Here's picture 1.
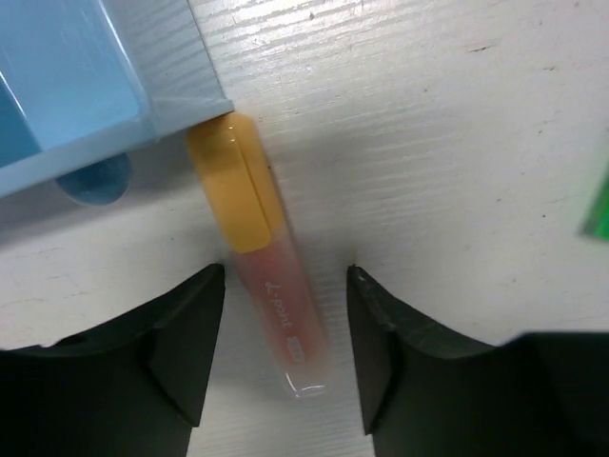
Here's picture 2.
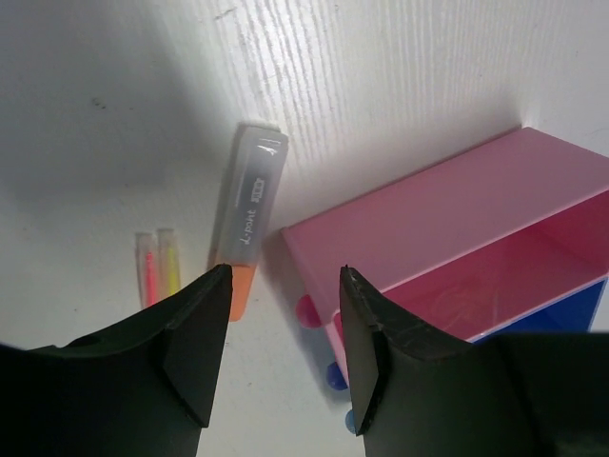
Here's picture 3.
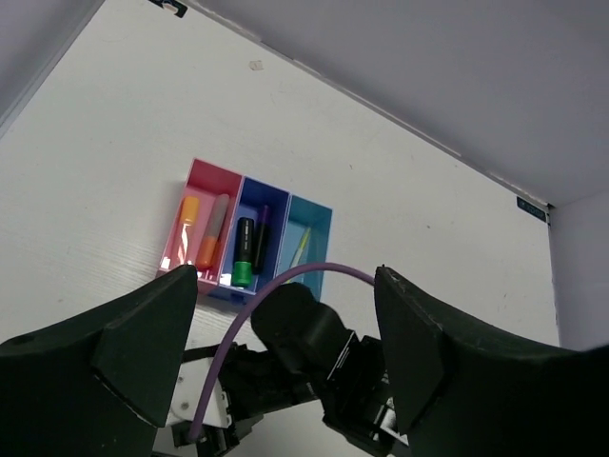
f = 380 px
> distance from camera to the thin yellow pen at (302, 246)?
About 61.6cm.
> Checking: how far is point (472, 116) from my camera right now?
Roughly 80.9cm from the viewpoint.
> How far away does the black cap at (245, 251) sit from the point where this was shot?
The depth is 55.7cm.
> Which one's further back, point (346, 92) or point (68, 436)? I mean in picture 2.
Point (346, 92), I'd say.
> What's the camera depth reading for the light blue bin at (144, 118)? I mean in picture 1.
About 6.2cm.
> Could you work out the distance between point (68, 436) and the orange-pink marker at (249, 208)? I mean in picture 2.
That's roughly 15.7cm.
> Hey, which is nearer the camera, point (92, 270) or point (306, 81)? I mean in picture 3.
Point (92, 270), by the look of it.
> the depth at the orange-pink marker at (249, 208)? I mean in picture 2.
20.2cm from the camera.
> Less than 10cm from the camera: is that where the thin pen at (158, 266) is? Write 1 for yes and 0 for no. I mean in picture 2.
0
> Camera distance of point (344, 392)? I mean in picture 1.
17.2cm from the camera.
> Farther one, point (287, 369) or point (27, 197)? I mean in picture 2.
Point (287, 369), it's more distant.
